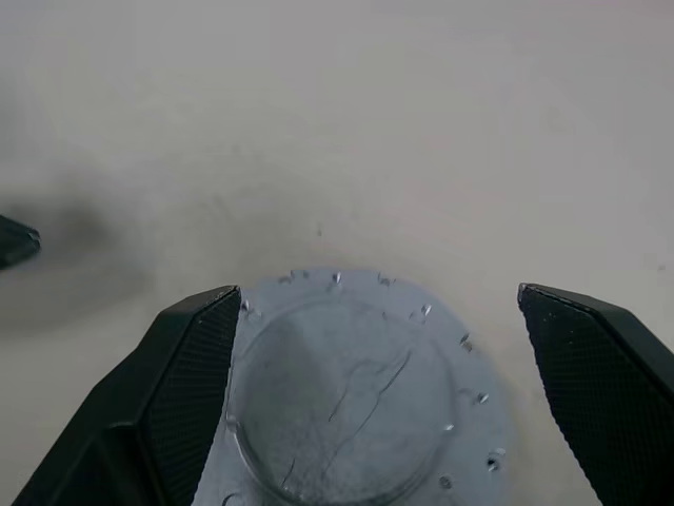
the spot at (423, 356) camera range (centimetres):
12.9
range to the lid at pixel (353, 395) (centimetres):
12.1
the spot at (262, 307) depth (from camera) (centimetres):
13.9
far object the spot at (631, 394) vs the spot at (239, 445):
spot at (239, 445)
deeper object, the spot at (632, 444) vs the spot at (491, 471):
spot at (491, 471)
